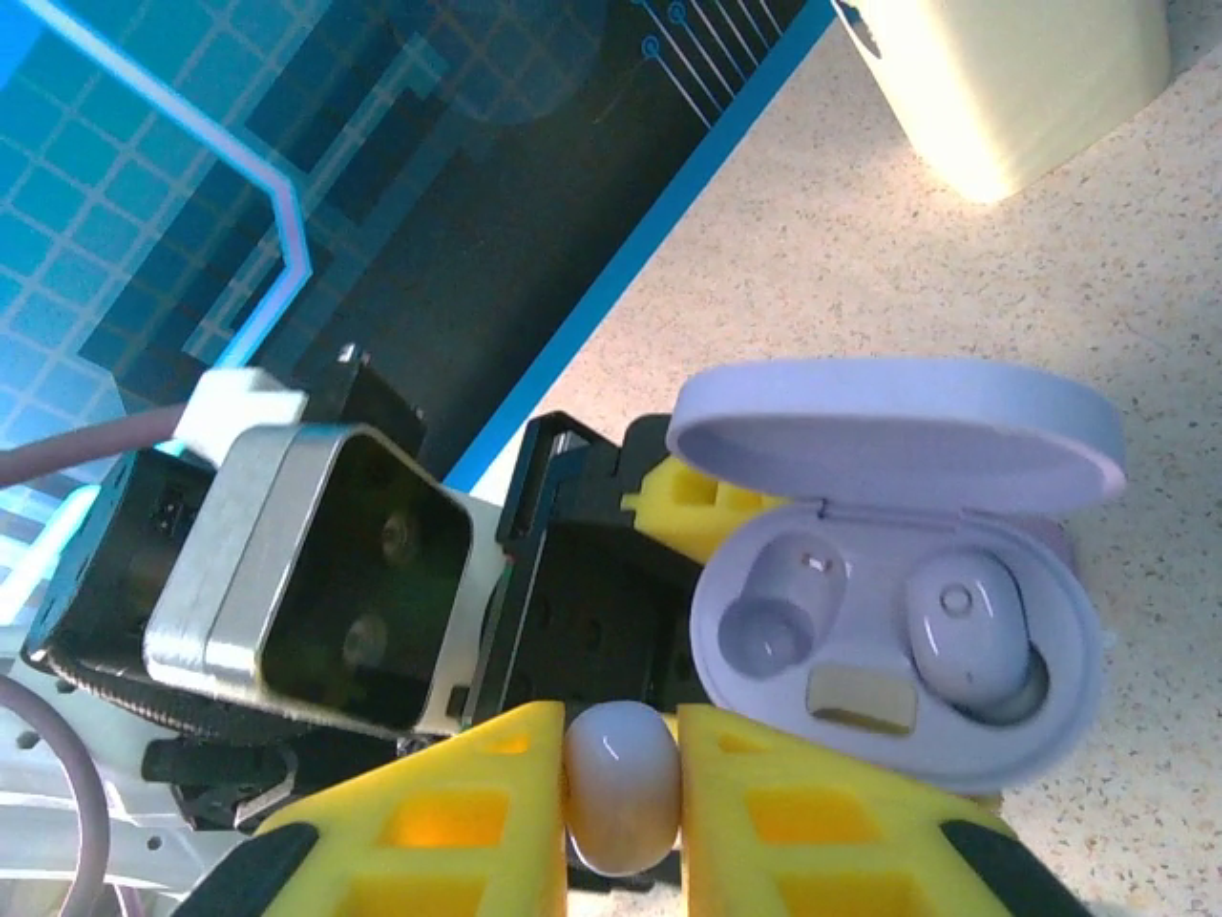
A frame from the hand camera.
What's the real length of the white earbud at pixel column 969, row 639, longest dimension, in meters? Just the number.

0.024

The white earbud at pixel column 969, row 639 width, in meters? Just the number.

0.016

